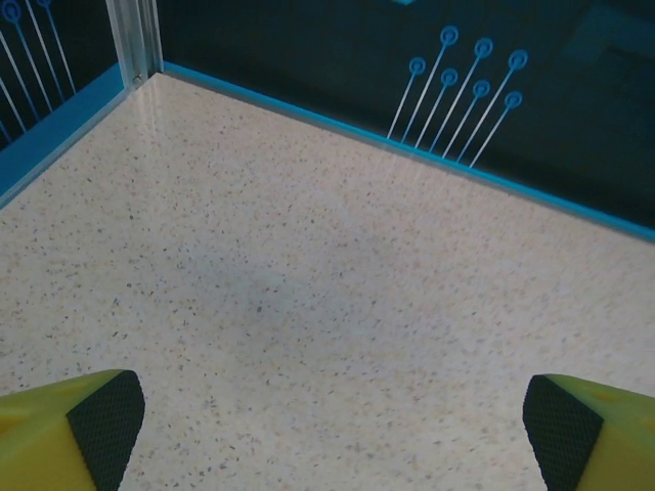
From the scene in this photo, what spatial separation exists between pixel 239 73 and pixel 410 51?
0.209 meters

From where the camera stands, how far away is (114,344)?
0.893ft

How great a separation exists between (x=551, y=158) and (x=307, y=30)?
0.317 meters

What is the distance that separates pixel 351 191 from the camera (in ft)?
1.358

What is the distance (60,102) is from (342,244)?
0.330 meters

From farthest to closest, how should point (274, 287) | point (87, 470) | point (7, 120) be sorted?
point (7, 120) → point (274, 287) → point (87, 470)

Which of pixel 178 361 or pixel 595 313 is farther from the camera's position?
pixel 595 313

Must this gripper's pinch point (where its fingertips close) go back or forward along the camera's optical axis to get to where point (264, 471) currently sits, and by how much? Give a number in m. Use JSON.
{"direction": "forward", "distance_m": 0.152}

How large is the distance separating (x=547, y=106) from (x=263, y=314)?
0.371 metres

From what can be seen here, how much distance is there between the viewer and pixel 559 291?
0.390 metres

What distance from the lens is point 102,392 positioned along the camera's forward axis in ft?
0.257

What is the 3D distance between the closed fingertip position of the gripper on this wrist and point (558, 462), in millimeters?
48

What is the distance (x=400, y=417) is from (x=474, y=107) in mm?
343

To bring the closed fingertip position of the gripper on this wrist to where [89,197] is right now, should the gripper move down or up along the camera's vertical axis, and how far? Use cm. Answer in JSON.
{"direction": "up", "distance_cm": 7.5}

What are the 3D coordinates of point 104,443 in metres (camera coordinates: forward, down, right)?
(0.079, 0.040, -0.045)

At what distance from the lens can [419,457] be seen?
0.269m

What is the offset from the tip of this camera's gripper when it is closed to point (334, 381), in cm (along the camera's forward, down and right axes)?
(19.6, 6.5, 0.4)

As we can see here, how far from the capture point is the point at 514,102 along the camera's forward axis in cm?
43.2

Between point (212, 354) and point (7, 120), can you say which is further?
point (7, 120)

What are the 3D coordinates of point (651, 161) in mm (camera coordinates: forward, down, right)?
(440, -94, 362)

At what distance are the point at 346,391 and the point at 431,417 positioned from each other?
0.213 feet

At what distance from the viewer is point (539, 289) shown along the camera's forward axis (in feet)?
1.265

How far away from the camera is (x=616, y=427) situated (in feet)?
0.213

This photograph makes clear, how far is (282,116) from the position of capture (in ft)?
1.583

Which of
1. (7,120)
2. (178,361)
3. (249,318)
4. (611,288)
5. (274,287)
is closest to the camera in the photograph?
(178,361)

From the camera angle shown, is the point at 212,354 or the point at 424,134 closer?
the point at 212,354

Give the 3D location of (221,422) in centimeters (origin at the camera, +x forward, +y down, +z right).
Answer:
(25.7, 11.5, -6.9)
